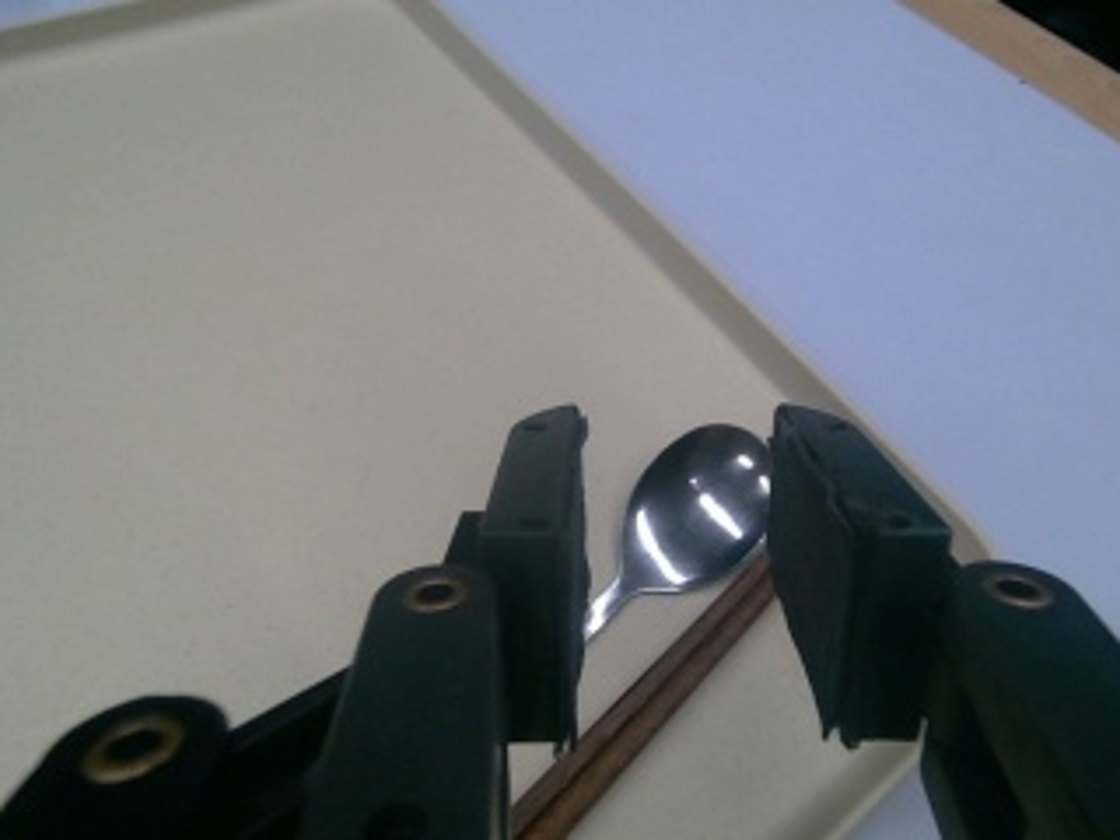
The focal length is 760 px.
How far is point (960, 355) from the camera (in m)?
0.261
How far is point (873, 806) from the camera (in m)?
0.168
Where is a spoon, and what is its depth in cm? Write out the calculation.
Pixel: (698, 502)
Edge pixels: (629, 521), (740, 562)
Size in pixels = sqrt((740 - 629)^2 + (562 - 521)^2) = 118 px
Actual size ≈ 3.1 cm
Distance = focal length * actual size / size in pixels = 760 * 3.1 / 118 = 20.0 cm
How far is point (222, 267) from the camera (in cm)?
24.4
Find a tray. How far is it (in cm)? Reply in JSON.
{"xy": [260, 257], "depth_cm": 24.8}
